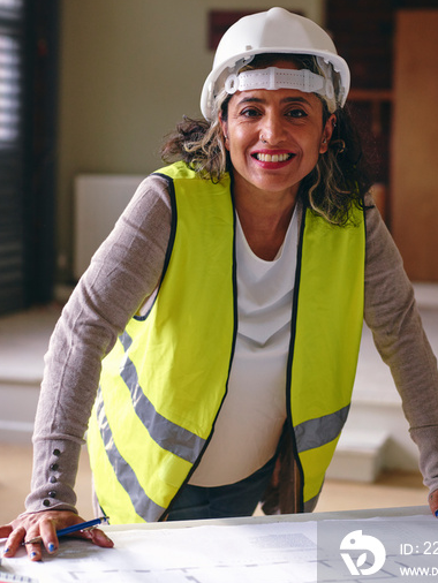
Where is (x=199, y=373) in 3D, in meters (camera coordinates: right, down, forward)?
(-0.03, 0.13, 1.58)

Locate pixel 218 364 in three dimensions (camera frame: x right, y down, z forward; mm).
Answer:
(-1, 118, 1575)

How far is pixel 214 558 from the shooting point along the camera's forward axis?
1.22 m

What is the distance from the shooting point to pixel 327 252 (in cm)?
162

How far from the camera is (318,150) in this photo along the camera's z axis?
5.35 feet

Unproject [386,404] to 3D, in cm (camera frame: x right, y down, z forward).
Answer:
(67, 45, 386)

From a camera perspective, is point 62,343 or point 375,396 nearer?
point 62,343

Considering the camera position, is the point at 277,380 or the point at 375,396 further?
the point at 375,396

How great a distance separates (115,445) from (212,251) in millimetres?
385

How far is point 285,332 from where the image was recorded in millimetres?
1623

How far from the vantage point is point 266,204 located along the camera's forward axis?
1637 millimetres

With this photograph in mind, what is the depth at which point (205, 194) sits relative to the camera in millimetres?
1590

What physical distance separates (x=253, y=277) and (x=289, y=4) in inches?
188

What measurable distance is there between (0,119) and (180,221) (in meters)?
4.53

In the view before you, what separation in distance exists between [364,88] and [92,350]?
21.9 ft

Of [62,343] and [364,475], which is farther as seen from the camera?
[364,475]

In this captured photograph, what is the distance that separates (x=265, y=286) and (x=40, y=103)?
4871 millimetres

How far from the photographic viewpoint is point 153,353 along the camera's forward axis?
62.5 inches

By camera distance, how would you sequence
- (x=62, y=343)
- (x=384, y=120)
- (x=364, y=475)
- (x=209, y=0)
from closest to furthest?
(x=62, y=343) < (x=364, y=475) < (x=209, y=0) < (x=384, y=120)

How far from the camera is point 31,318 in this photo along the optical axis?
572 centimetres

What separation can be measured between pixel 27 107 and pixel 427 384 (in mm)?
4982

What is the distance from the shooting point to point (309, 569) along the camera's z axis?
119 centimetres

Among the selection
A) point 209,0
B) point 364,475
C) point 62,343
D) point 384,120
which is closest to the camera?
point 62,343
